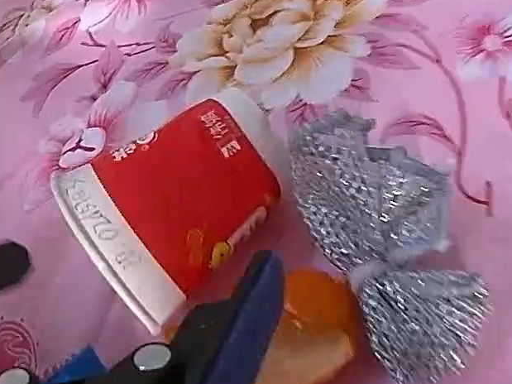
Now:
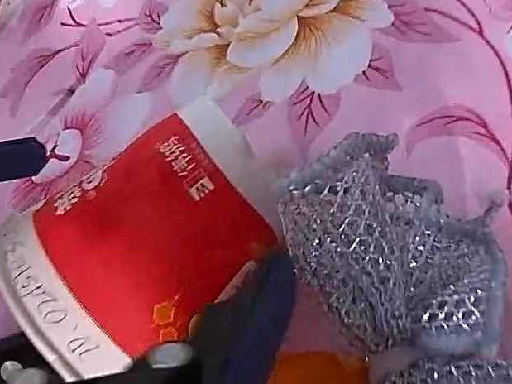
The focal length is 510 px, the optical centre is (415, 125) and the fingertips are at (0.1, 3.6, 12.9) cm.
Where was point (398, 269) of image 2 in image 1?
[376, 203]
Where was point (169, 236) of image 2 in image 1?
[202, 182]
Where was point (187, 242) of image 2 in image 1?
[215, 187]
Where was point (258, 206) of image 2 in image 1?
[271, 165]
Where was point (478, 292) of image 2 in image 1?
[432, 216]
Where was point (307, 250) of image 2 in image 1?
[308, 192]
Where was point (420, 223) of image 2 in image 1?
[393, 167]
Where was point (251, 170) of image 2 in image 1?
[268, 140]
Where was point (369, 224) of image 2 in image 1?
[353, 173]
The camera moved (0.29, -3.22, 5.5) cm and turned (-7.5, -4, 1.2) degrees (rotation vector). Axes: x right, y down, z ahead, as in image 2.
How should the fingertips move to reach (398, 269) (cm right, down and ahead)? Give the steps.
Same point in image 1: (376, 203)
Lens distortion: small
Corrected for the turn = (376, 203) rotated by (7.5, 4, -1.2) degrees = (413, 136)
Shift in y = 136 − 269 = -133 px
Pixels from centre = 136 − 125 = 11 px
Depth = (focal length × move down − pixels from centre × move ahead) ÷ shift = (510 × (-3.22) − 11 × 5.5) ÷ (-133) = (-1642.2 − 60.5) ÷ (-133) = -1702.7 ÷ (-133) = 12.8 cm
Right of the camera = (x − centre x) × depth ÷ focal length = (398 − 415) × 12.8 ÷ 510 = -0.4 cm
Down from the camera = (y − centre y) × depth ÷ focal length = (269 − 125) × 12.8 ÷ 510 = 3.6 cm
Offset = (right, down, depth) − fingertips = (-0.4, 3.6, 12.8) − (0.1, 3.6, 12.9) = (-0.5, 0.0, -0.1) cm
Is that point where the fingertips would close? yes
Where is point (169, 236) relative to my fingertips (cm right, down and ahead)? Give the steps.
Same point in image 1: (202, 182)
Lens distortion: large, but it mostly cancels out here
Corrected for the turn = (202, 182) rotated by (7.5, 4, -1.2) degrees = (244, 118)
Shift in y = 118 − 236 = -118 px
Pixels from centre = 118 − 125 = -7 px
Depth = (focal length × move down − pixels from centre × move ahead) ÷ shift = (510 × (-3.22) − (-7) × 5.5) ÷ (-118) = (-1642.2 − (-38.5)) ÷ (-118) = -1603.7 ÷ (-118) = 13.6 cm
Right of the camera ≈ -7.3 cm
Down from the camera ≈ 3.3 cm
Offset = (right, down, depth) − fingertips = (-7.3, 3.3, 13.6) − (0.1, 3.6, 12.9) = (-7.4, -0.3, 0.7) cm
Is that point where the fingertips would close? no
